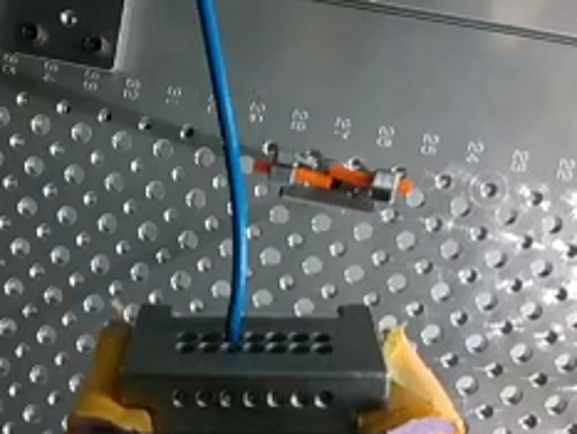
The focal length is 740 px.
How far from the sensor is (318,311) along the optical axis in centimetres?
34.9

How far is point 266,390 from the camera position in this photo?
0.375ft

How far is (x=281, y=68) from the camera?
345 millimetres

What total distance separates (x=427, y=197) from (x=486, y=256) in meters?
0.04

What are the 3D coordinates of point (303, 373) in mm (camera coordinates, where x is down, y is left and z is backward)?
(24, -2, -114)

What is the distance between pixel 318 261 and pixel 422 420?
0.24 m

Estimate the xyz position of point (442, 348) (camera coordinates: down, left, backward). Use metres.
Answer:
(0.061, -0.071, -0.347)

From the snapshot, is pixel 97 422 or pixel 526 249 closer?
pixel 97 422

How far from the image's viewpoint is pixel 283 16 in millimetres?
344

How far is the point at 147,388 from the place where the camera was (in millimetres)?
114

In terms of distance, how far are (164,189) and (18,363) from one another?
0.11 metres

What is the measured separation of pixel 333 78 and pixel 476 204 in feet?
0.28

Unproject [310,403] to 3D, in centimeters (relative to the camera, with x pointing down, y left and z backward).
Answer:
(2.9, -0.3, -11.5)

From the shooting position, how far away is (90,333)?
13.96 inches

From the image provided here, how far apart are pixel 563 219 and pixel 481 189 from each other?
3.8 cm

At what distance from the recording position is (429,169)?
0.34m

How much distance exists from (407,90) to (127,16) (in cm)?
13.3

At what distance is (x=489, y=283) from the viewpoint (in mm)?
345

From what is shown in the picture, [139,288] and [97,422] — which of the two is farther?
[139,288]

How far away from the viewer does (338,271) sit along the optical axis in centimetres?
34.8

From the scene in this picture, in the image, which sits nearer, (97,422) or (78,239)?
(97,422)
